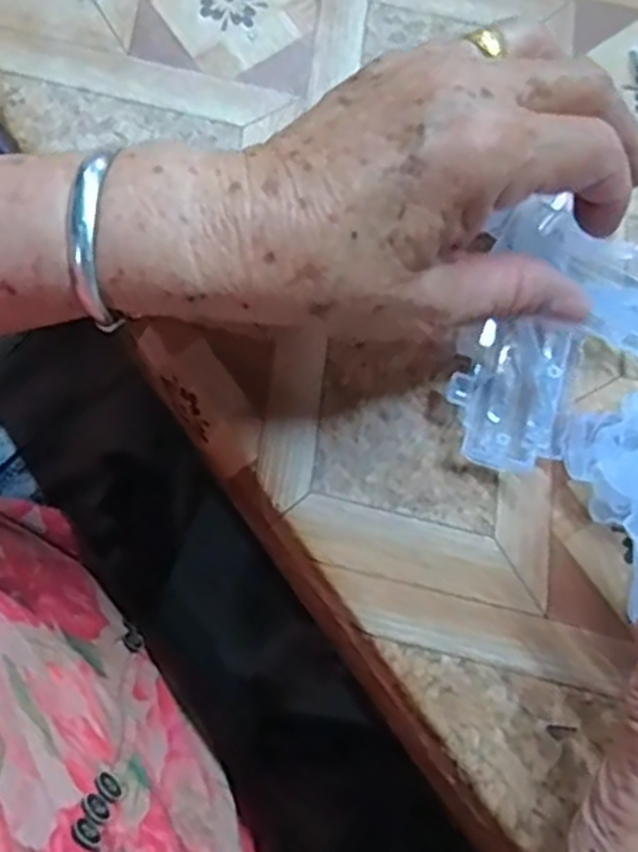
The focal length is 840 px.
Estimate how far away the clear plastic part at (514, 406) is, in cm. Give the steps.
Edges: (514, 321), (514, 473)
Actual span: about 5.4 cm
Span in the image = 473 - 321 = 152 px
Depth = focal length * actual span / span in the image = 840 * 5.4 / 152 = 29.8 cm
